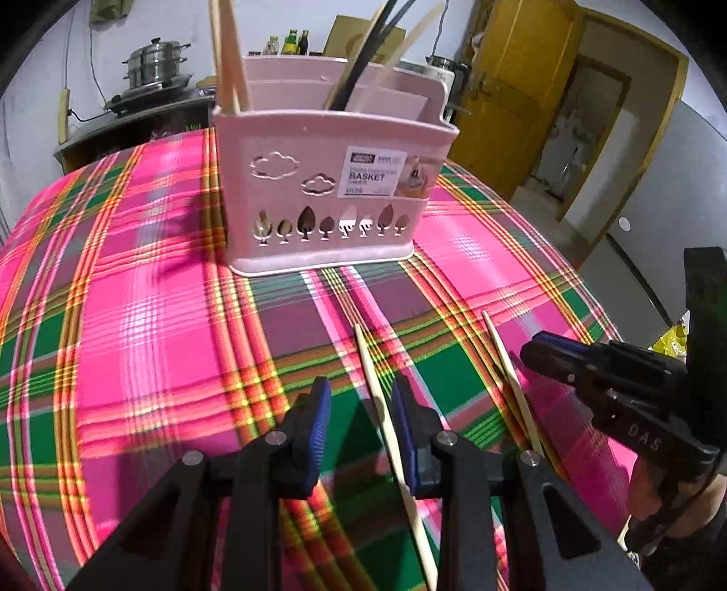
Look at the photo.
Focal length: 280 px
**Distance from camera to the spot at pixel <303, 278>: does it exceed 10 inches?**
No.

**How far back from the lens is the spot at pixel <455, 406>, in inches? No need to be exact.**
6

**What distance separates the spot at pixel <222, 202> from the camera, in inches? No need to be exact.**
9

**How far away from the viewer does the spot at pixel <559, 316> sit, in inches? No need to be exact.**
9

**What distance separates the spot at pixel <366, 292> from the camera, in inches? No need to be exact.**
7

